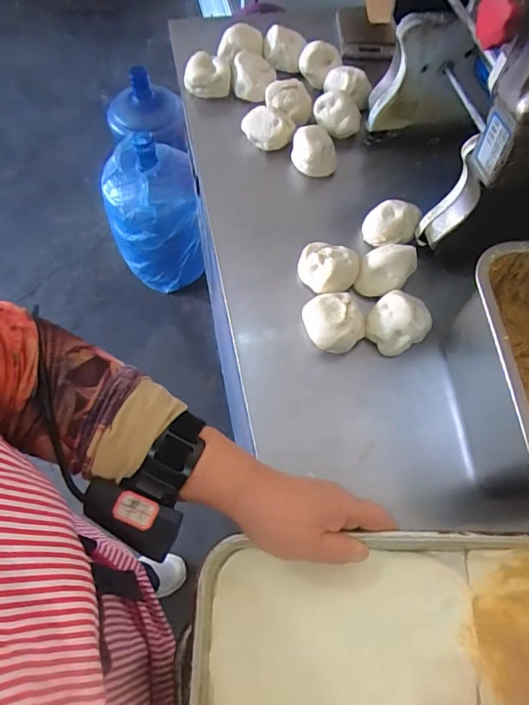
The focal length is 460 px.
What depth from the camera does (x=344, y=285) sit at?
60.2 cm

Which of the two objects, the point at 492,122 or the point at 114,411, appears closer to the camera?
the point at 114,411

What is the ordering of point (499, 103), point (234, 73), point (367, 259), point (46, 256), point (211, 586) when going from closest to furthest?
point (211, 586) → point (499, 103) → point (367, 259) → point (234, 73) → point (46, 256)

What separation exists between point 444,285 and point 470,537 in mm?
414

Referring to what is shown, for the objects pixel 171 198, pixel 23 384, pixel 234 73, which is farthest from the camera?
pixel 171 198

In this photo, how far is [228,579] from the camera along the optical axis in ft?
1.164

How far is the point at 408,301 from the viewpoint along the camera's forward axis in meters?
0.566

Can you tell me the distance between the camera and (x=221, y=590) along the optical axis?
13.86 inches

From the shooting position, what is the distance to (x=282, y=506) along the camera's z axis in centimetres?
33.2

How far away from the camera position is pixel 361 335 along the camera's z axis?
58.8 centimetres

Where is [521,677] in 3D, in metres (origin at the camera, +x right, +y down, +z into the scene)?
(0.187, 0.237, 0.334)

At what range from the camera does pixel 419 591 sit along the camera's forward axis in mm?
355

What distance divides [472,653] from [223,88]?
0.812 meters

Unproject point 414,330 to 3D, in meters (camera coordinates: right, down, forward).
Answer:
(0.188, -0.027, 0.572)

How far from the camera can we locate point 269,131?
2.317 ft

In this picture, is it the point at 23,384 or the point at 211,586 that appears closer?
the point at 23,384

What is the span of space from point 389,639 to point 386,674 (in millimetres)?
22

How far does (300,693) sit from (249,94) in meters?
0.813

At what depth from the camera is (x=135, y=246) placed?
4.448 feet

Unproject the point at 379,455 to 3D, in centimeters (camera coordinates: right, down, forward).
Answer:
(13.3, 12.0, 53.2)

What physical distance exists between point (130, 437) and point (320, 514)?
5.77 inches

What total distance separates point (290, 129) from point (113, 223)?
2.570 ft
